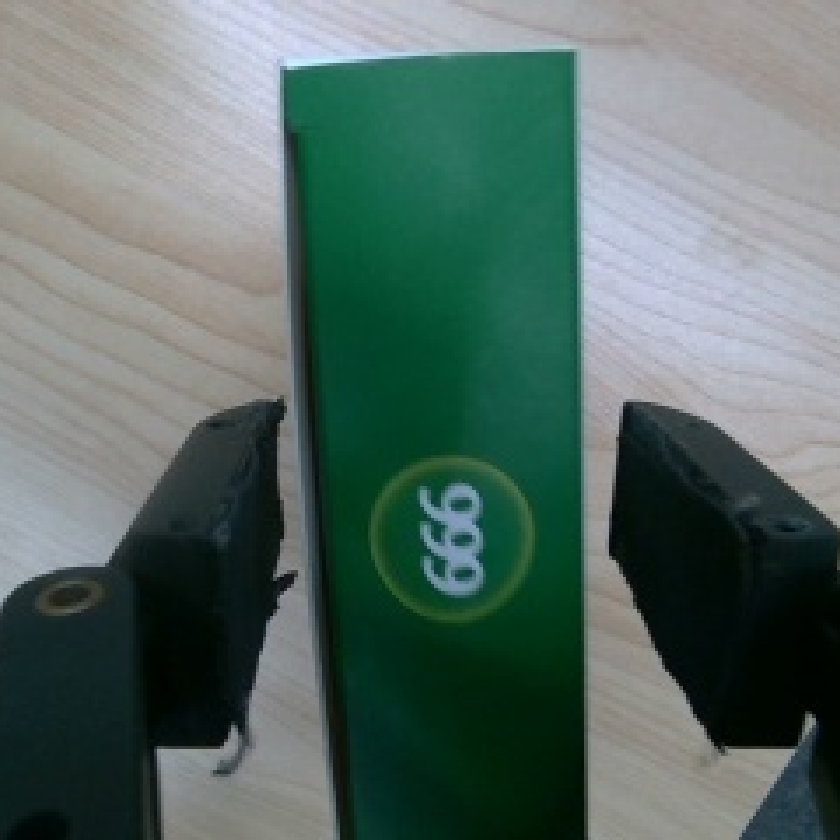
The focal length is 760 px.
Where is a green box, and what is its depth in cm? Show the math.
Position in the image: (432, 183)
Edges: (307, 449), (580, 445)
Size in the image = sqrt((580 - 307)^2 + (449 - 445)^2) = 273 px
True size ≈ 2.9 cm
Distance = focal length * true size / size in the image = 760 * 2.9 / 273 = 8.1 cm
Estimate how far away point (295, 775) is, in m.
0.232
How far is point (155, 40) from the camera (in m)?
0.202
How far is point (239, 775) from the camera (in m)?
0.231
